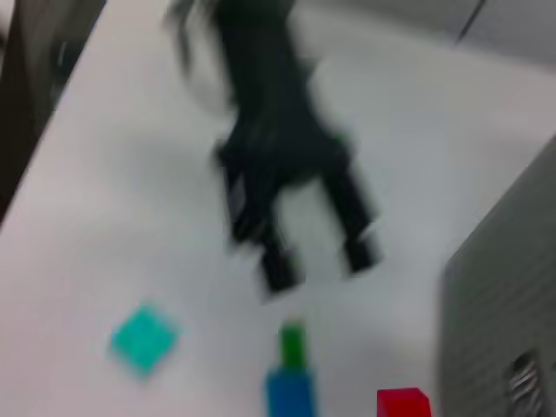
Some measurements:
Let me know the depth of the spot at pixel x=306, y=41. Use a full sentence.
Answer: Relative to the camera, the spot at pixel x=306, y=41 sits at a depth of 515mm.
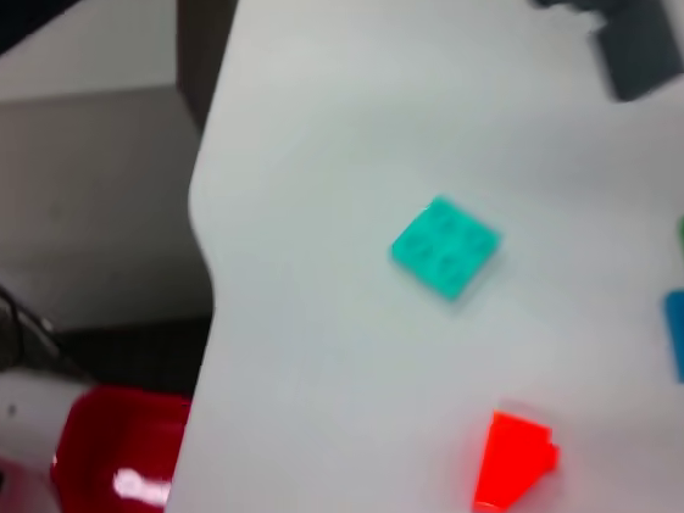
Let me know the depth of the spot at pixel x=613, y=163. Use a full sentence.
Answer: Relative to the camera, the spot at pixel x=613, y=163 sits at a depth of 303mm.
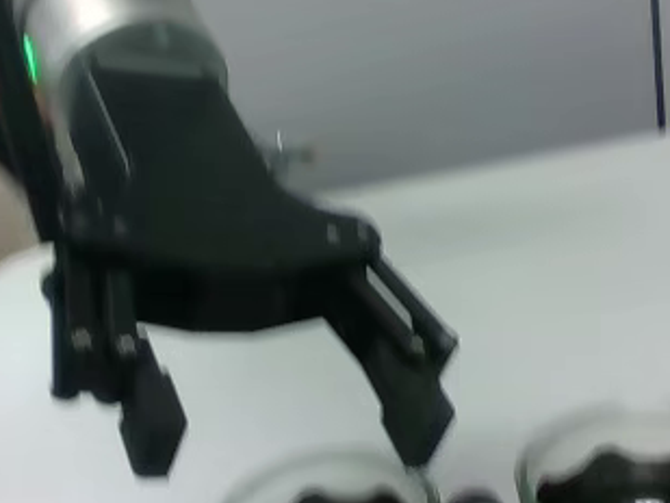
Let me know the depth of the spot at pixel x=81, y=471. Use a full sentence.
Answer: Relative to the camera, the spot at pixel x=81, y=471 sits at a depth of 548mm.
